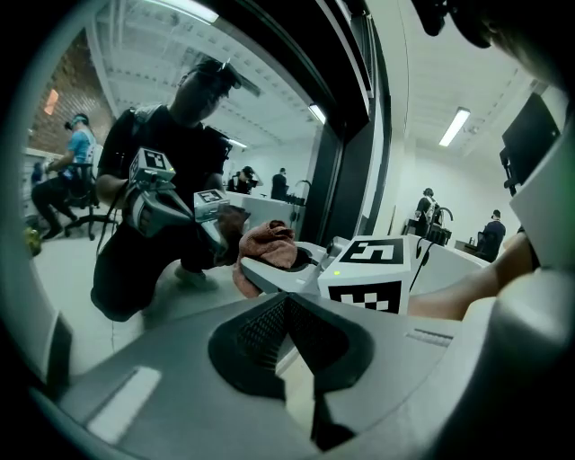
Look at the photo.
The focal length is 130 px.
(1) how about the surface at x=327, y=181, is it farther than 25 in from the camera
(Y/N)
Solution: N
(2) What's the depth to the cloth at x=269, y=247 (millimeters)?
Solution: 169 mm
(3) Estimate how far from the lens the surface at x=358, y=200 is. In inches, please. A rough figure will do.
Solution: 15 in
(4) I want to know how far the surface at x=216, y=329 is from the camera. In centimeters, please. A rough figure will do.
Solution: 5 cm
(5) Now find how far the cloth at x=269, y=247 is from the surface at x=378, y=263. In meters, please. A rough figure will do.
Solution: 0.12 m
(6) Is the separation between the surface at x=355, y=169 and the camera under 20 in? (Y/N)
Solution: Y
